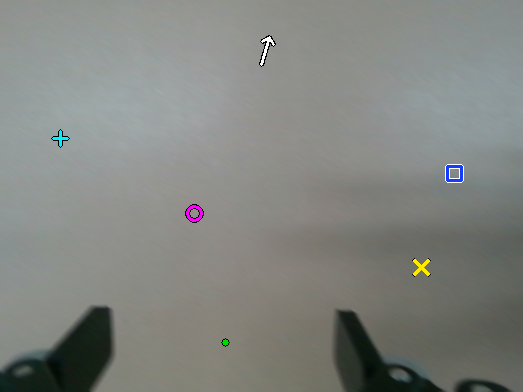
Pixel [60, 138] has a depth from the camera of 22.8 inches.
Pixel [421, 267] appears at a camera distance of 24.0 inches.
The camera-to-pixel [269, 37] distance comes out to 22.2 inches.
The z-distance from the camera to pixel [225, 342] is 24.5 inches.
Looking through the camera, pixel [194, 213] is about 23.5 inches away.
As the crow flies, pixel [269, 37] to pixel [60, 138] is 14.1 inches.
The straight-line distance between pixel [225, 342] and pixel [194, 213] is 8.6 inches.
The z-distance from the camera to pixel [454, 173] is 23.3 inches.
